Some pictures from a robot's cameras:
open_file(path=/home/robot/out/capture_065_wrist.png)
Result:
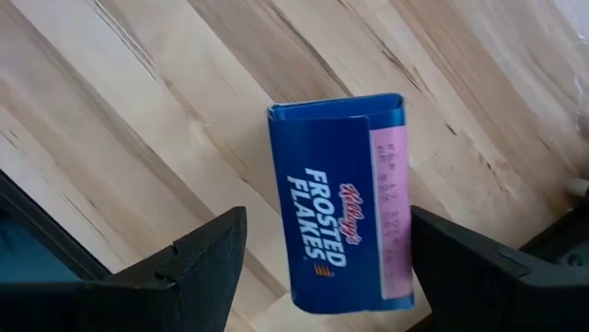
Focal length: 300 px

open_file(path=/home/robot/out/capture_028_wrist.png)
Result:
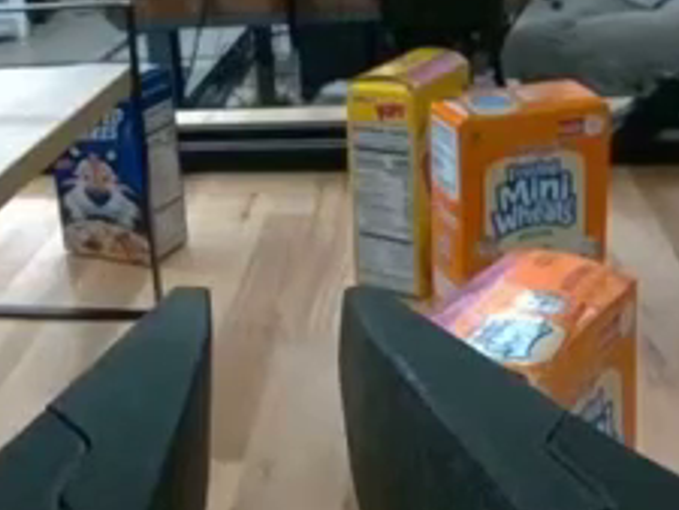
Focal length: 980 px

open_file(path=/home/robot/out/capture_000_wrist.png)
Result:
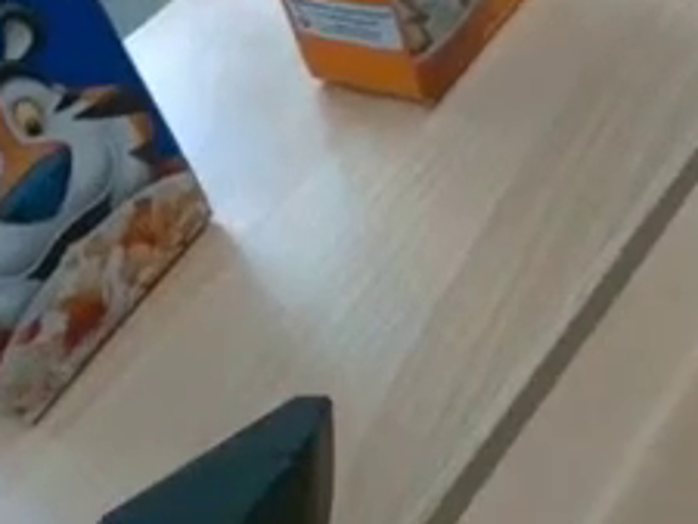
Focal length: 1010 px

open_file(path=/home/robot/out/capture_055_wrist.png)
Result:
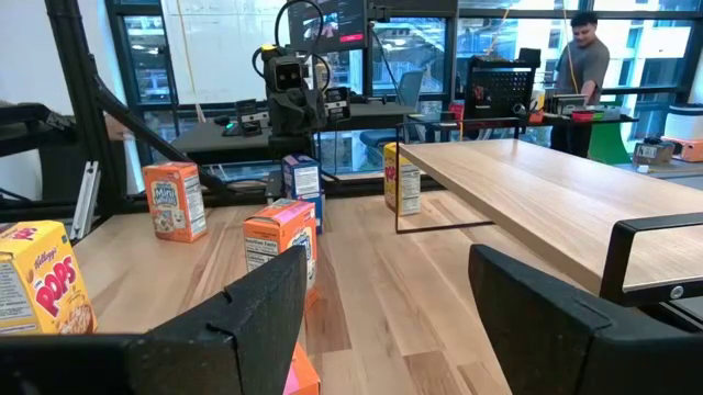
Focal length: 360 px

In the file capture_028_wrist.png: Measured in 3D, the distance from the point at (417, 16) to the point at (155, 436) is 0.651m.
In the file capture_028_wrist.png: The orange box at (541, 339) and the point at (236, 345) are 0.275m apart.
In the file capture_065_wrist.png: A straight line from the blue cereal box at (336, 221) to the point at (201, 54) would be 0.165m long.
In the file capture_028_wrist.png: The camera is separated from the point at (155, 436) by 0.071m.
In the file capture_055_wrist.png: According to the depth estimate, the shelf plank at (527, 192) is 0.321m from the camera.
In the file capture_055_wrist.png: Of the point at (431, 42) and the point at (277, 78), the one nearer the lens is the point at (277, 78).
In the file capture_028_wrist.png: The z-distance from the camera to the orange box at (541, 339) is 0.269m.
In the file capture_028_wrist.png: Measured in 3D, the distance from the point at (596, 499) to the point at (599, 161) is 0.432m.
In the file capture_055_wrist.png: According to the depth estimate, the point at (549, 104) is 2.660m from the camera.
